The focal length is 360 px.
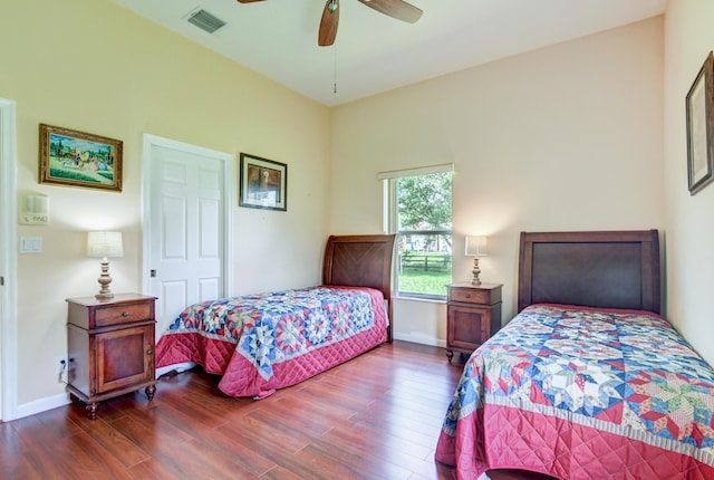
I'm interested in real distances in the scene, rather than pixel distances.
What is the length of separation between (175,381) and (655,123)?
4699 millimetres

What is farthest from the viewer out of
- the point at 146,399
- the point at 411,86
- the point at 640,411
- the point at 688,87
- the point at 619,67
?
the point at 411,86

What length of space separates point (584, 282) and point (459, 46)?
2.56m

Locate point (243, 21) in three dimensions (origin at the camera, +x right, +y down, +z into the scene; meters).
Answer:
(-1.00, -1.92, 3.18)

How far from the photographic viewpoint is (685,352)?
1925 millimetres

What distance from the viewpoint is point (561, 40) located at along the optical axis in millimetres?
3484

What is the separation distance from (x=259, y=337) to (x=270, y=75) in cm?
303

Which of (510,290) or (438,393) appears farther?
(510,290)

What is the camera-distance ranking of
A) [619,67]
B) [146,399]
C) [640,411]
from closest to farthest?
[640,411] → [146,399] → [619,67]

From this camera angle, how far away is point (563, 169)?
3500mm

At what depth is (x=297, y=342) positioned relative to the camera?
3076 mm

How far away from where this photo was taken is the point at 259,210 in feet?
13.7

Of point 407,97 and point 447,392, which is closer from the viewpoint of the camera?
point 447,392

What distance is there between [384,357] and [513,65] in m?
3.34

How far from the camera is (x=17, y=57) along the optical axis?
8.11 ft

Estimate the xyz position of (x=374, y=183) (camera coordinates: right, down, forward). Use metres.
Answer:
(0.23, -0.74, 4.74)

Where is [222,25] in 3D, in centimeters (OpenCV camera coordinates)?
(-120, -192, 323)

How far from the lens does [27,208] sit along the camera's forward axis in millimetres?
2486

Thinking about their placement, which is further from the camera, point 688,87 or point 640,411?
point 688,87

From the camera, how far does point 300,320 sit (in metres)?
3.14

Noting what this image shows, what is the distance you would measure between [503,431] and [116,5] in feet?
13.4

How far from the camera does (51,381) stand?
103 inches

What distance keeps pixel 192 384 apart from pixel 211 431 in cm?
90
